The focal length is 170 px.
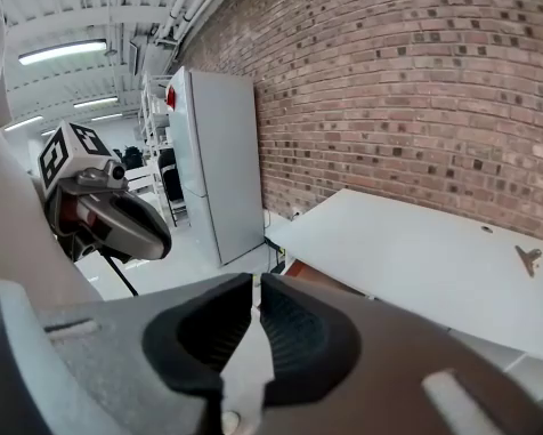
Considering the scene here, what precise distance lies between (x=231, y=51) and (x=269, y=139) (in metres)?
1.020

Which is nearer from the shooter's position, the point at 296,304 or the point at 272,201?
the point at 296,304

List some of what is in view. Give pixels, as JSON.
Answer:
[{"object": "clip", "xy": [527, 258]}, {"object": "desk", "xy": [438, 263]}]

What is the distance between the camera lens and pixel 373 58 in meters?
0.558

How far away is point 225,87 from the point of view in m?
0.943

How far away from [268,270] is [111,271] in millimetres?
1572

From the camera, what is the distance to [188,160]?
1.066 metres

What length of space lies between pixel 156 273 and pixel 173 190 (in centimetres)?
109.4

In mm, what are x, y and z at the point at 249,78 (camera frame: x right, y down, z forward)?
(-152, -1046, 1036)

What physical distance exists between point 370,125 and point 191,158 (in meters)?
1.088

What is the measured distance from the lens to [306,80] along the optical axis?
853 millimetres

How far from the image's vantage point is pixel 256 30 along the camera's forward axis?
0.878 meters

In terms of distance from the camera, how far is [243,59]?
3.619 feet

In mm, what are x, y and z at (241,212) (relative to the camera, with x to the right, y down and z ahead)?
(-251, -35, 1423)

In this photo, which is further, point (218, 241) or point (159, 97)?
point (159, 97)

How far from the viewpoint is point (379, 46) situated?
1.660 feet

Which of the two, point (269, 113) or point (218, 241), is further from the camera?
point (218, 241)

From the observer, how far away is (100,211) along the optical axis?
121mm
